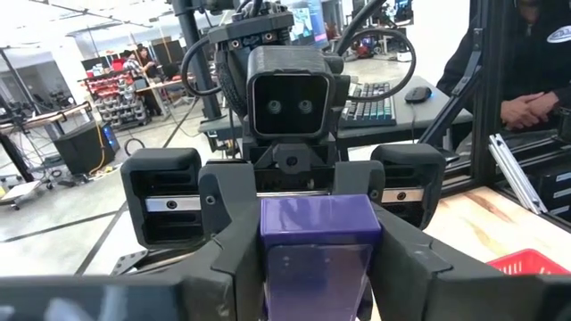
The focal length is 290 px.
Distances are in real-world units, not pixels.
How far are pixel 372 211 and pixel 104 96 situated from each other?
522.0cm

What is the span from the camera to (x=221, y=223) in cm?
15.4

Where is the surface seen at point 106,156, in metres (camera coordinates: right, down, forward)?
(-2.411, -0.089, 3.808)

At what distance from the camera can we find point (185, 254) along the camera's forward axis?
1.797 feet

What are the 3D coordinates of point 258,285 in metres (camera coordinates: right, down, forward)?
(-0.008, 0.035, 0.082)

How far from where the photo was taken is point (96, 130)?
12.116 feet

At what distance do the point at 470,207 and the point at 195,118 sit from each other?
4.663m

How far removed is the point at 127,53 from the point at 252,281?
525.4 cm

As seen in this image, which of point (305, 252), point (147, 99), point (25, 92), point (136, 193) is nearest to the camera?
point (305, 252)

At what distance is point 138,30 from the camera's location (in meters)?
4.350

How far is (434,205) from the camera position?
0.180 m

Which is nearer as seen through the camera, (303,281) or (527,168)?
(303,281)

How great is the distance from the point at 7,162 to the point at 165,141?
6.625 ft

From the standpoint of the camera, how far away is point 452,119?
1.643ft

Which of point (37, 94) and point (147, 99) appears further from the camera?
point (147, 99)

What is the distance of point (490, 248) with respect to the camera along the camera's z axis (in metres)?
0.428

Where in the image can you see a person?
(526,71)

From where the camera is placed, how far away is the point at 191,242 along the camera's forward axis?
0.173 m
